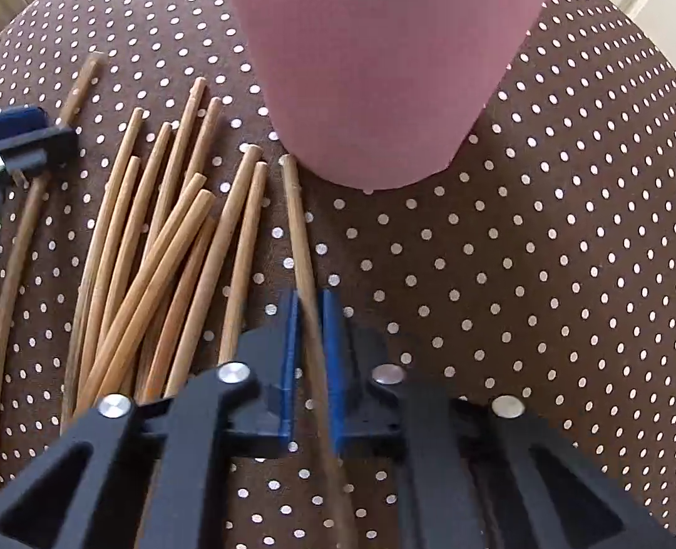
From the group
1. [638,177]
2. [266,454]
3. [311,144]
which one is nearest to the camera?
[266,454]

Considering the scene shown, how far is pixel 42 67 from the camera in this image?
145 millimetres

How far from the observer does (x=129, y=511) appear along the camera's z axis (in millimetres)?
57

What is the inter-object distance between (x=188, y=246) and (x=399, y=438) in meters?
0.098

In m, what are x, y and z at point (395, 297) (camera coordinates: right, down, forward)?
(0.020, 0.008, 0.135)

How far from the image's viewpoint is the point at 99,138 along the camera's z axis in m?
0.141

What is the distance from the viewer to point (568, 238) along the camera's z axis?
0.136m

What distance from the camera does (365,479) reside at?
12.8cm

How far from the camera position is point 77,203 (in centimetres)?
13.8

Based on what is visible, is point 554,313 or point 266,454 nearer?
point 266,454

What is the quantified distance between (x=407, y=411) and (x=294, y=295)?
0.190 ft

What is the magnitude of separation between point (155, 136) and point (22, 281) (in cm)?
9.5

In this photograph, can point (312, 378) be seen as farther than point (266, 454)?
Yes

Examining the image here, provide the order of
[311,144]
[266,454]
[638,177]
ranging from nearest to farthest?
1. [266,454]
2. [311,144]
3. [638,177]

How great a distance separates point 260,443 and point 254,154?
0.105 meters

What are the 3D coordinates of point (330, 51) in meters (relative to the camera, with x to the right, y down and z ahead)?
(-0.001, -0.043, 0.066)

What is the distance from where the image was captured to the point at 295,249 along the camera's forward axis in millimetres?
134

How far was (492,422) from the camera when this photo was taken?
72 millimetres

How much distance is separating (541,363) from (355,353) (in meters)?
0.084

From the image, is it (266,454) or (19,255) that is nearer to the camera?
(266,454)

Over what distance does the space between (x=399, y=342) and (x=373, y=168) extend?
60 millimetres

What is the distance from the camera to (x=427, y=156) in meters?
0.117

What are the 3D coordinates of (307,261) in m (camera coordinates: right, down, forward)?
(-0.010, -0.004, 0.134)
